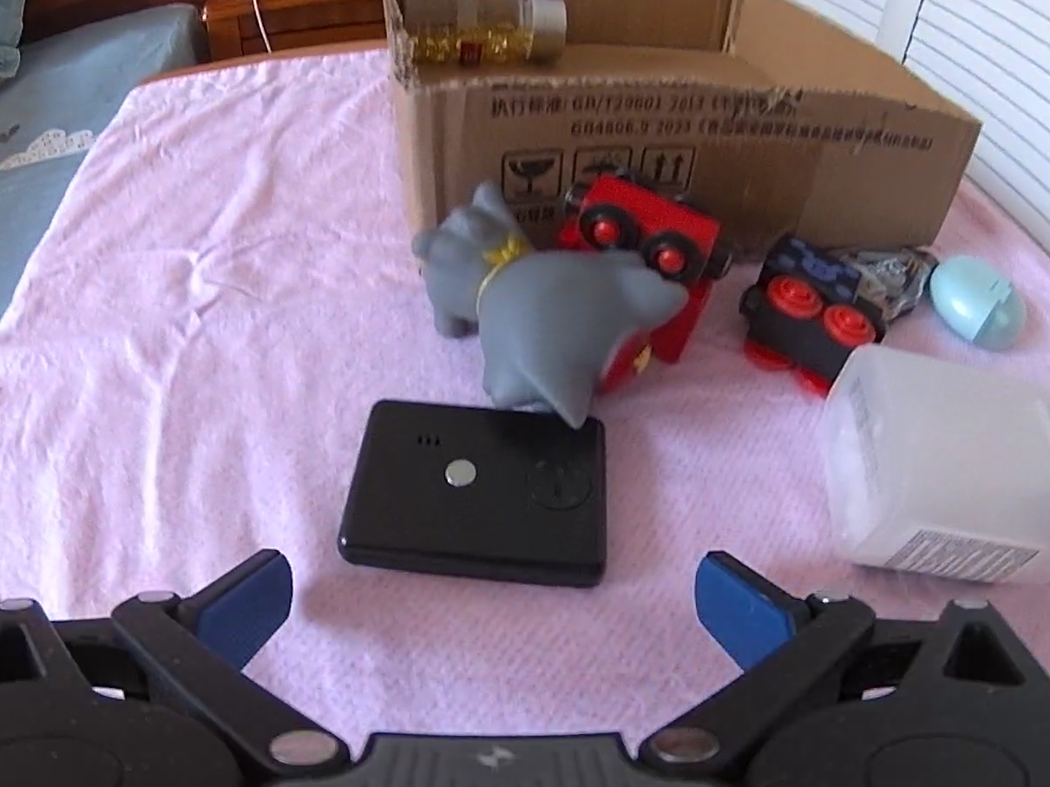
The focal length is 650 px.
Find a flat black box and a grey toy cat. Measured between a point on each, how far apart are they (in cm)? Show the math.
Flat black box: pixel (475, 506), depth ≈ 16.4 cm
Grey toy cat: pixel (546, 306), depth ≈ 17.0 cm
Difference in the image plane ≈ 5.5 cm
Depth difference = 17.0 - 16.4 = 0.6 cm
Straight-line distance = √(difference in the image plane² + depth difference²) = √(5.5² + 0.6²) = 5.5 cm
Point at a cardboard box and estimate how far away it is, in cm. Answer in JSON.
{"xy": [685, 115], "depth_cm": 19.3}
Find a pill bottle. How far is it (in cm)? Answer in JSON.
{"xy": [485, 24], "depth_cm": 32.7}
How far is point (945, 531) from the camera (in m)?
0.137
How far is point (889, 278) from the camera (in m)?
0.240
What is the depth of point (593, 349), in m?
0.168
